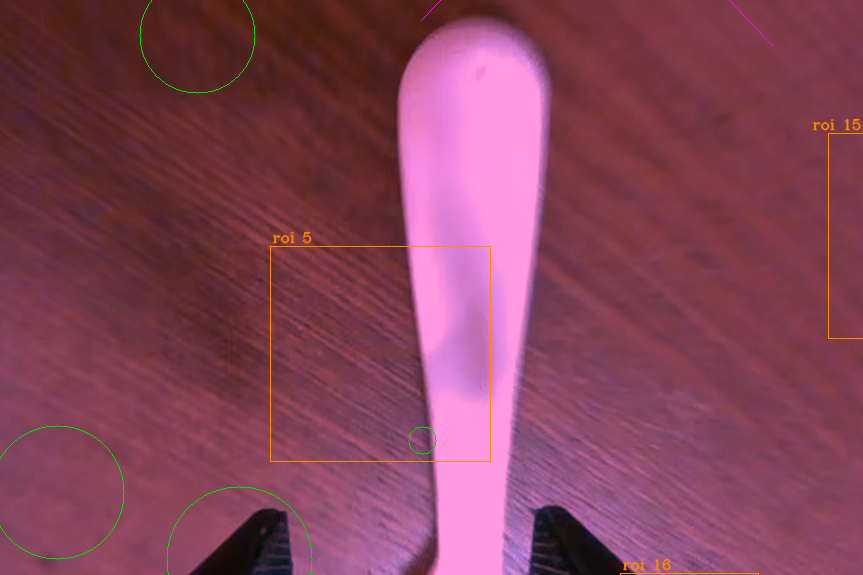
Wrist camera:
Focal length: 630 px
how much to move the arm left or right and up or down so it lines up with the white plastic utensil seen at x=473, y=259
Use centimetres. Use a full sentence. The planar move that aligns the end effector with the white plastic utensil seen at x=473, y=259 is 1.0 centimetres to the right and 3.5 centimetres up.
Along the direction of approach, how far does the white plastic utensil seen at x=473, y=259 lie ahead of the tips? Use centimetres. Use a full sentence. The fingertips would draw even with the white plastic utensil seen at x=473, y=259 after a forward move of 2.8 centimetres.
